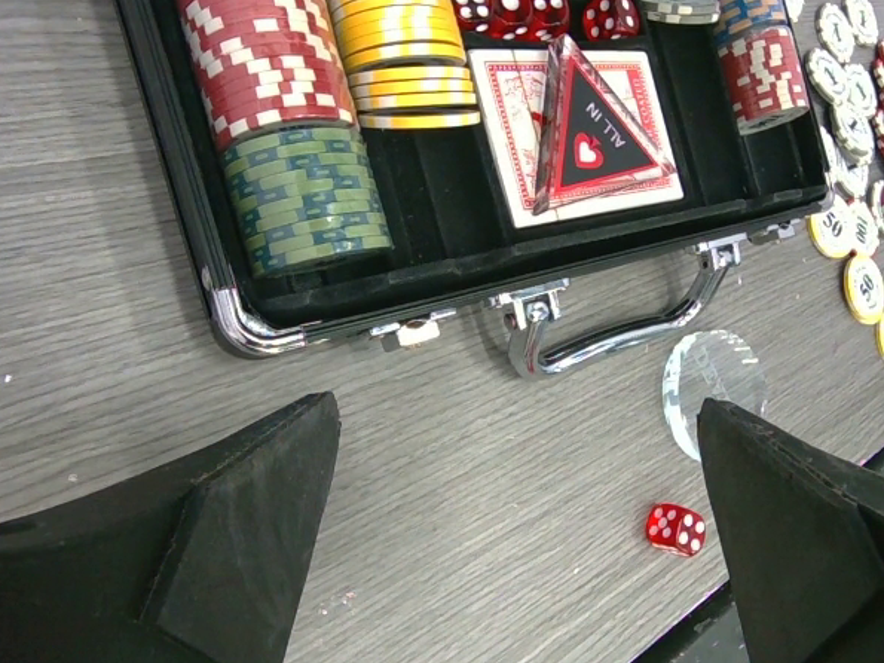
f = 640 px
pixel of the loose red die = [675, 529]
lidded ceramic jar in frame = No.
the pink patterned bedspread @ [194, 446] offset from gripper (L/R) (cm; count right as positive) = Not in view.
